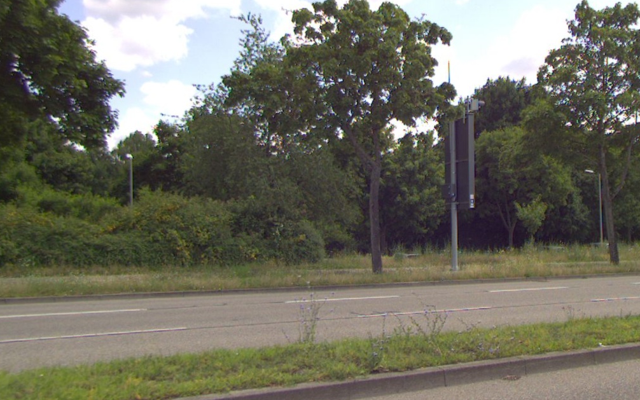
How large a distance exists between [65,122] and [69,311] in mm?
7459

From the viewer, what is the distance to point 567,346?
6.53 m

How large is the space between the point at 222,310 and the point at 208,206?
14.0 metres

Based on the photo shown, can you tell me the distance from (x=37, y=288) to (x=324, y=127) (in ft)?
29.5

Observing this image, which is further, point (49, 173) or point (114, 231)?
point (49, 173)

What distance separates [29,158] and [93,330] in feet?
101

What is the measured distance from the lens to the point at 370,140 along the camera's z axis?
848 inches

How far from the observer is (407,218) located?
42.3 metres

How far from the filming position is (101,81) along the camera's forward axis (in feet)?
59.9

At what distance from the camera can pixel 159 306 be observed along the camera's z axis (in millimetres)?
12538

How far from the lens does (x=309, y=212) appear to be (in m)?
31.7

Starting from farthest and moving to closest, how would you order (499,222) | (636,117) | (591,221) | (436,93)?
(591,221) → (499,222) → (636,117) → (436,93)

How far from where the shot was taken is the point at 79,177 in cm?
4301

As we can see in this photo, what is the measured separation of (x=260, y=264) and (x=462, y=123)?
8647mm

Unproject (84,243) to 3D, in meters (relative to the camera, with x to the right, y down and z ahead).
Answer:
(-8.17, 1.49, 22.80)

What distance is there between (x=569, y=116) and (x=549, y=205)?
92.2 ft

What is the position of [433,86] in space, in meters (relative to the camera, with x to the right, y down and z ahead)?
(3.60, -3.43, 19.59)

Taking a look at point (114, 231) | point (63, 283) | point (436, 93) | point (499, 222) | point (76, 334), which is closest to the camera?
point (76, 334)

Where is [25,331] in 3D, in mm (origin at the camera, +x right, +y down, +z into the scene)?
(-4187, 1815, 9372)

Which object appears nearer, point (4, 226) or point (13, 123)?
point (13, 123)

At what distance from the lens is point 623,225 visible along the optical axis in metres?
61.8

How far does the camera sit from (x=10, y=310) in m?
12.5

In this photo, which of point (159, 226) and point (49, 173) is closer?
point (159, 226)
